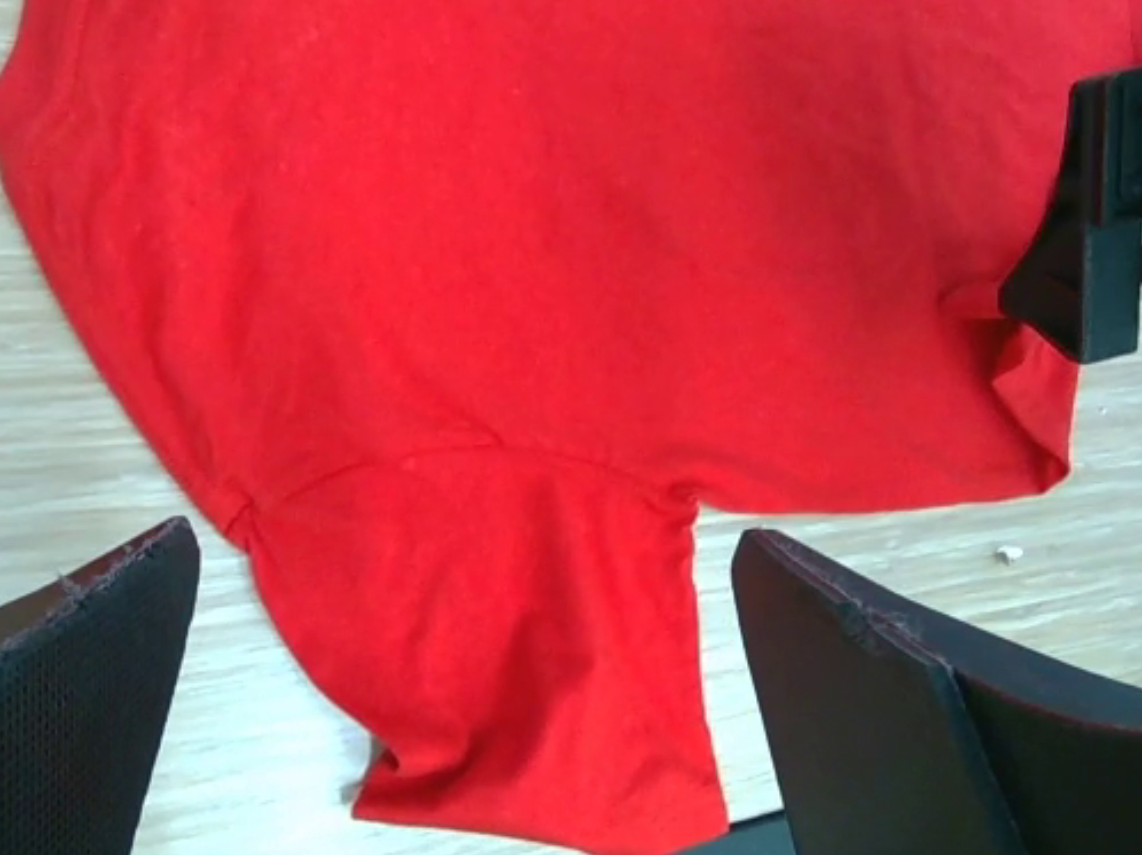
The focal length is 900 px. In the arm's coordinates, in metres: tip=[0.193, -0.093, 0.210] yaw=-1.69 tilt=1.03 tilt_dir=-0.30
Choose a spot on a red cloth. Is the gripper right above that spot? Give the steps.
Red cloth: at (487, 223)
Going straight down, the gripper lands at: (315, 547)
Error right in the image ~ 0.067 m
Error up in the image ~ 0.133 m
Image right, in the arm's axes = (cos(yaw), sin(yaw)) = (cos(-1.69), sin(-1.69)) = (-0.119, -0.993)
Image up, in the arm's axes = (-sin(yaw), cos(yaw)) = (0.993, -0.119)
Move = error right * image right + error up * image up = 0.067 * (-0.119, -0.993) + 0.133 * (0.993, -0.119) = (0.124, -0.082) m
Target = tip + move = (0.193, -0.093) + (0.124, -0.082) = (0.317, -0.175) m
Length of the move = sqrt(0.124**2 + (-0.082)**2) = 0.149 m
Lined up (within 0.02 m)? 0.149 >= 0.02, so no
